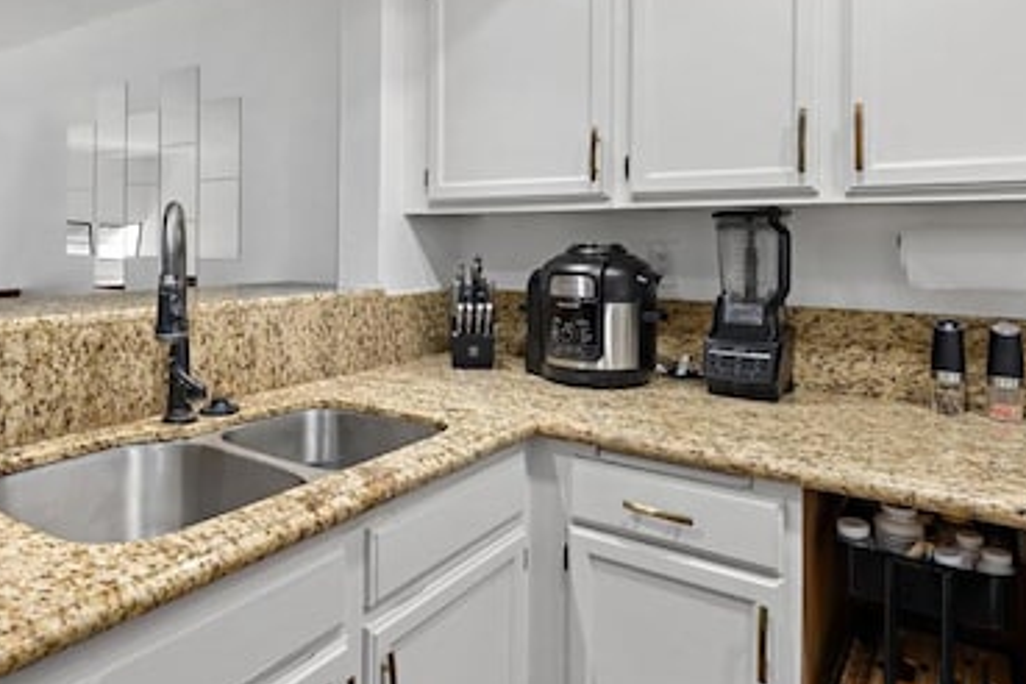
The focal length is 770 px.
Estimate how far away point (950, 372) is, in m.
1.620
